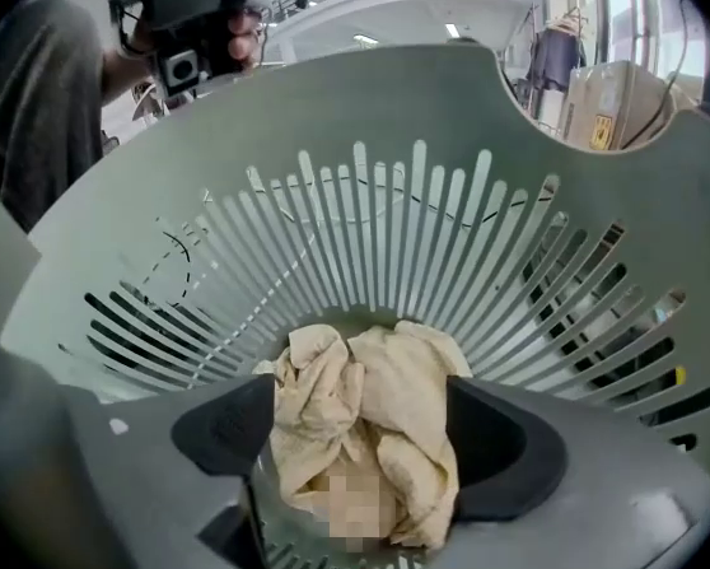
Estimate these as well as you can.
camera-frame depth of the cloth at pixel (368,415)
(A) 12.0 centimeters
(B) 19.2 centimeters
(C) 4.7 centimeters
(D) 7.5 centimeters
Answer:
(B)
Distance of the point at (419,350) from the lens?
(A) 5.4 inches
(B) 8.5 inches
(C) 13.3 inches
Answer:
(B)
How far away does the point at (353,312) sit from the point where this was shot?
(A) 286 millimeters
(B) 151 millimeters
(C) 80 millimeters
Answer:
(A)
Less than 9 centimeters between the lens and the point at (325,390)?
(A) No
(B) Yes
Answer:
(A)
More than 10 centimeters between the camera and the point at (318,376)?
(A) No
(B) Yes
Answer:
(B)
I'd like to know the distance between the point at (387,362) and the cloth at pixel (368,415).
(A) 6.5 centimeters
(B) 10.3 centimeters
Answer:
(A)
